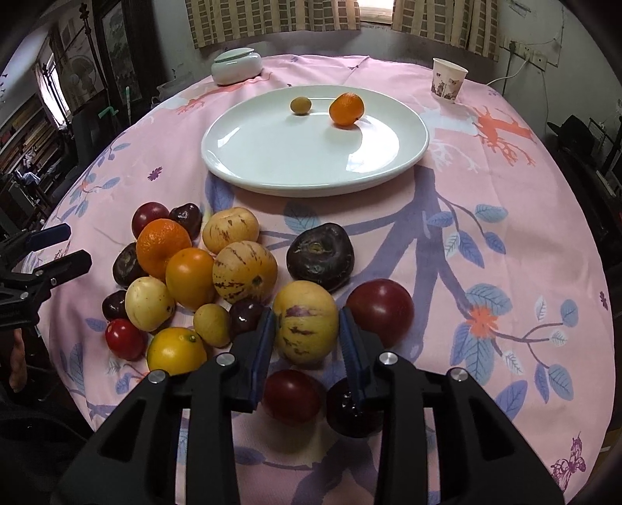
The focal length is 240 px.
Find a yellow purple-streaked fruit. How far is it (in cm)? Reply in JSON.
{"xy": [305, 334], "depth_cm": 10.5}
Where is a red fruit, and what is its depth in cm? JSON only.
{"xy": [292, 396], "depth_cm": 10.2}
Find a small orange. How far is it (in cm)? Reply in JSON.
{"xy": [346, 109], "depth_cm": 24.1}
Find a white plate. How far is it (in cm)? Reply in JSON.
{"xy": [272, 155], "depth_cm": 24.3}
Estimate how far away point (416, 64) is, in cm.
76.0
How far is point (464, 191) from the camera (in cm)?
19.7
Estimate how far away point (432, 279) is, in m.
0.15
